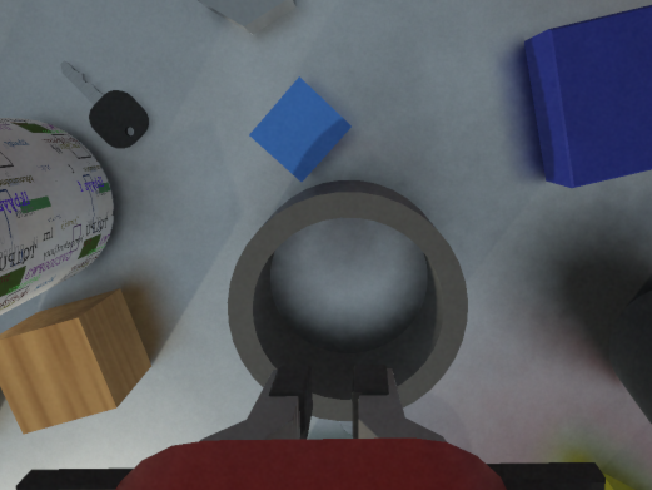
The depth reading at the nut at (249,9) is 224 mm.
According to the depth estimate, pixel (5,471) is 296 mm from the camera.
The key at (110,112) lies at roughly 253 mm from the camera.
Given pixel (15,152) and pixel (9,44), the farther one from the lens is pixel (9,44).
